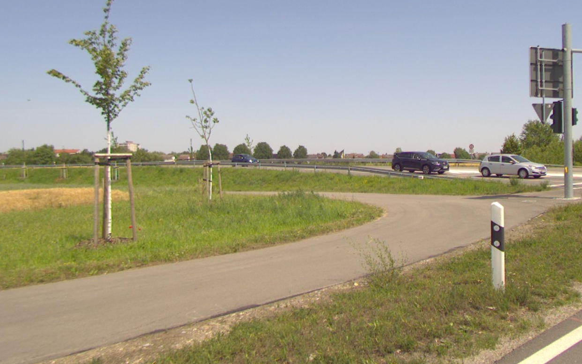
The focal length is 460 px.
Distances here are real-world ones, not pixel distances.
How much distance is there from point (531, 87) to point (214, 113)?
12.5 metres

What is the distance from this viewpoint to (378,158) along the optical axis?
166ft

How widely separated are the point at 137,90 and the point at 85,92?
98cm

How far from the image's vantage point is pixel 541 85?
52.6 feet

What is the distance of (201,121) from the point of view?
19.7 metres

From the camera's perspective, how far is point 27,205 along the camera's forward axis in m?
19.3

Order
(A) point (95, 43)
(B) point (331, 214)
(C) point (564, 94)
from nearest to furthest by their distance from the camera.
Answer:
(A) point (95, 43) < (B) point (331, 214) < (C) point (564, 94)

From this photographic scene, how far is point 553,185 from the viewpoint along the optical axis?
21.2 metres

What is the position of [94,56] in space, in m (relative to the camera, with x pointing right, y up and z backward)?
(-3.78, 2.34, -9.09)

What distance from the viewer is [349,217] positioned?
43.9ft

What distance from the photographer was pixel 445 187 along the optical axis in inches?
892

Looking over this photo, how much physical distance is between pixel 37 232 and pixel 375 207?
9877 millimetres

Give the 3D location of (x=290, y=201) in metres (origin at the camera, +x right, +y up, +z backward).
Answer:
(0.02, -0.69, -16.97)

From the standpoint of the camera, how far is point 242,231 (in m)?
10.8

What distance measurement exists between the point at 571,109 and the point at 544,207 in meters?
4.63

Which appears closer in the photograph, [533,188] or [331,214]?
[331,214]

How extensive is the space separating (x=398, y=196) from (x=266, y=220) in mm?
8573

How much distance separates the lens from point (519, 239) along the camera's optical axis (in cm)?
905

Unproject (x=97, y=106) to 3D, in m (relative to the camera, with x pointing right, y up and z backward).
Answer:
(-4.01, 1.52, -9.82)

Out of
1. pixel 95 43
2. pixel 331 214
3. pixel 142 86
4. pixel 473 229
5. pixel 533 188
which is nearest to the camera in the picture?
pixel 95 43

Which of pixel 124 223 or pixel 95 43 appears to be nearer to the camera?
pixel 95 43

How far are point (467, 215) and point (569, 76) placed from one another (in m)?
7.40

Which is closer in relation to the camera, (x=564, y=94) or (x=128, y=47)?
(x=128, y=47)
